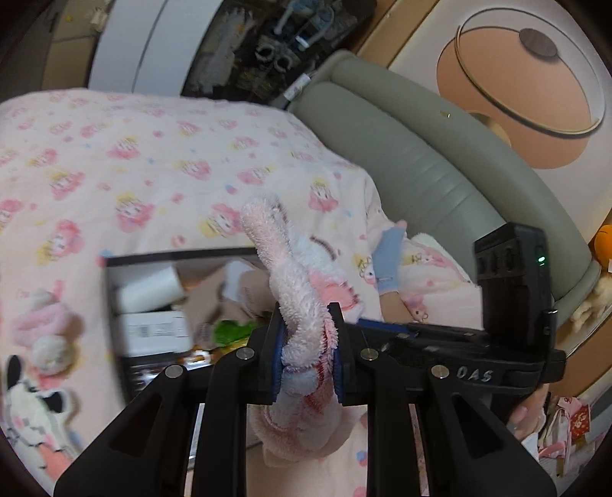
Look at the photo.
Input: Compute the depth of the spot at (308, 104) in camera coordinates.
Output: 41.1 inches
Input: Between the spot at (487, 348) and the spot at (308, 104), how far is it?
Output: 48.8 inches
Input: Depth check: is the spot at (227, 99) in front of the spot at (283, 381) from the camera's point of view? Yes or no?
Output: no
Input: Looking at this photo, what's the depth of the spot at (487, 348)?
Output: 3.8 inches
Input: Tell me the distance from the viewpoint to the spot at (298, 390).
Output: 3.5 inches
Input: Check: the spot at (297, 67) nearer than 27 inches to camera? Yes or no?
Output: no
